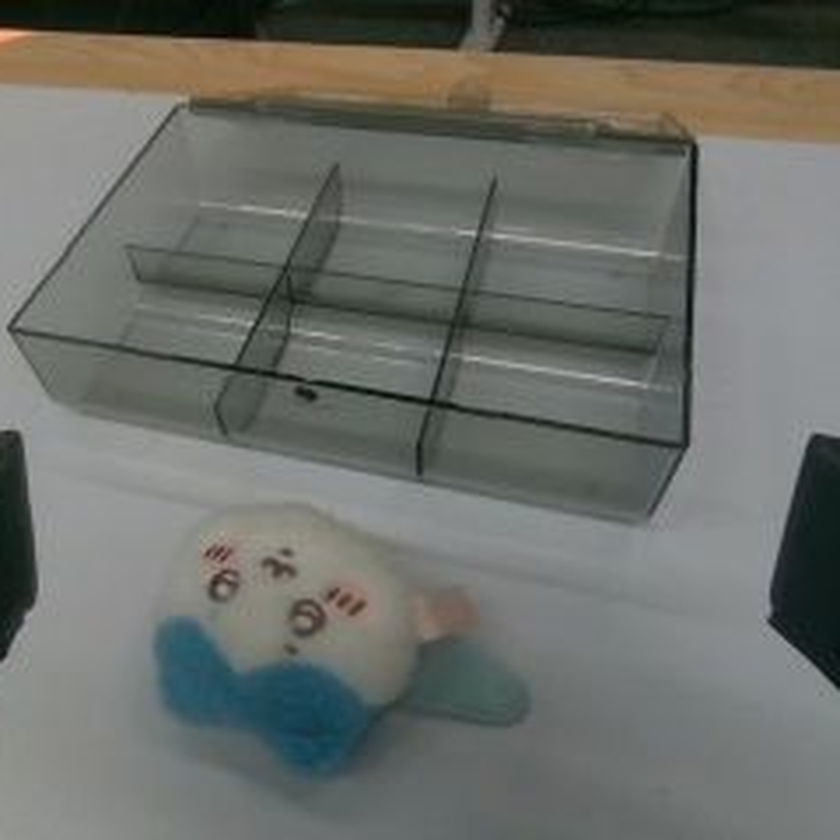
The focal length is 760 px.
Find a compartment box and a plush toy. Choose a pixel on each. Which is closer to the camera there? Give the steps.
Compartment box: pixel (365, 288), depth ≈ 24.9 cm
Plush toy: pixel (306, 642), depth ≈ 16.6 cm
Comparison: 16.6 < 24.9
Closer to the camera: plush toy
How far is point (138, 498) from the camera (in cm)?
23.2
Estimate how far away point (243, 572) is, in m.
0.176
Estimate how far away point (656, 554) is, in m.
0.204
